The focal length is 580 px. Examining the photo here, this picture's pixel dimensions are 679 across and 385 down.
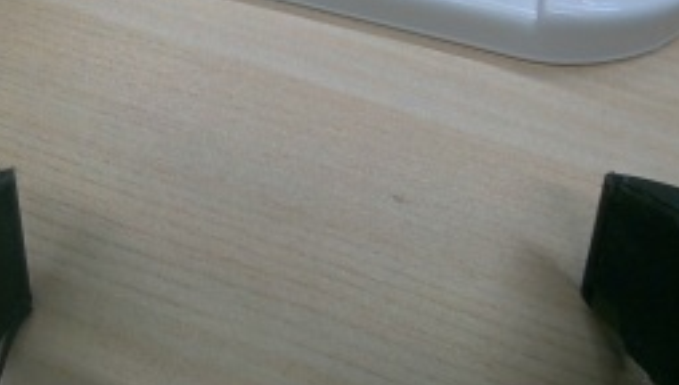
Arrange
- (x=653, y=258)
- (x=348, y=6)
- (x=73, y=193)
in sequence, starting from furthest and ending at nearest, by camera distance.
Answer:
1. (x=348, y=6)
2. (x=73, y=193)
3. (x=653, y=258)

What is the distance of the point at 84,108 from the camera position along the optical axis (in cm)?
10.6

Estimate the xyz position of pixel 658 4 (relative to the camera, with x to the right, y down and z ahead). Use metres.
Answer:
(0.061, -0.036, 0.119)

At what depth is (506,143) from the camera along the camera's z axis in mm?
115

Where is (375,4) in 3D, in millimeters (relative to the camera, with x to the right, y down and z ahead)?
(7, -38, 118)

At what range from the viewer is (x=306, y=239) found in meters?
0.10

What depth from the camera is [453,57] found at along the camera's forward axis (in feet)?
0.40

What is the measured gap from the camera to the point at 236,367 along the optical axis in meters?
0.09

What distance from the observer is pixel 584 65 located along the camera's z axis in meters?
0.12

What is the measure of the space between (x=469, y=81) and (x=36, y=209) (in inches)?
3.39

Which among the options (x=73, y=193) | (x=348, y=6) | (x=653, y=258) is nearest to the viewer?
(x=653, y=258)

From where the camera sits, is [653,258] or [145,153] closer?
[653,258]

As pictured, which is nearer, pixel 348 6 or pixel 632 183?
pixel 632 183

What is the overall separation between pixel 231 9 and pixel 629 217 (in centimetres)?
8.3

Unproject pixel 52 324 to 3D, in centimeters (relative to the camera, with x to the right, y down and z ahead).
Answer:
(-4.6, 2.2, 9.0)

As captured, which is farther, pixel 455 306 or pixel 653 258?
pixel 455 306

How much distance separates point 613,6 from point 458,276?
0.199ft

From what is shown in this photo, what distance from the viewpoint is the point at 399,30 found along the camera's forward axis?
0.12 metres

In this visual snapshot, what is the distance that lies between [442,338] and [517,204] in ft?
0.09

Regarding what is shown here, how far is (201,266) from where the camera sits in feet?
0.32

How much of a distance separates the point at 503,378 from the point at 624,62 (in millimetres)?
70

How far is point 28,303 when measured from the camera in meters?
0.09
